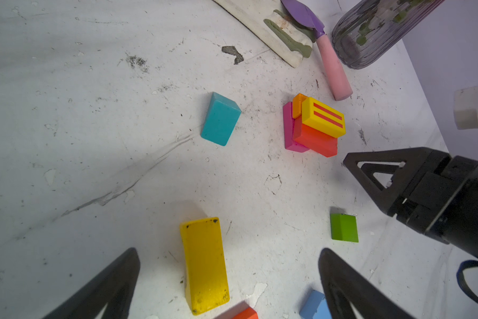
1. Comparing closeness to the camera, which of these claims is a mistake: the magenta block near [292, 145] is nearer or the plain yellow block near [207, 294] is nearer?
the magenta block is nearer
2. As the wrist camera sees it, which direction, left or right, takes the gripper away from contact with the orange block near [315, 140]?
left
3. Without any mirroring error, which side of the gripper does the orange block near [315, 140] show up on in the camera image, left or right?
right
4. If this photo were mirrored horizontally, which would appear on the left, the magenta block near [292, 145] or the plain yellow block near [207, 294]?
the magenta block
5. To pan the camera from the magenta block near [292, 145] toward the plain yellow block near [207, 294], which way should it not turn, left or right?
right
6. Is it false that the orange block near [315, 140] is closer to the camera than the plain yellow block near [207, 294]?
yes
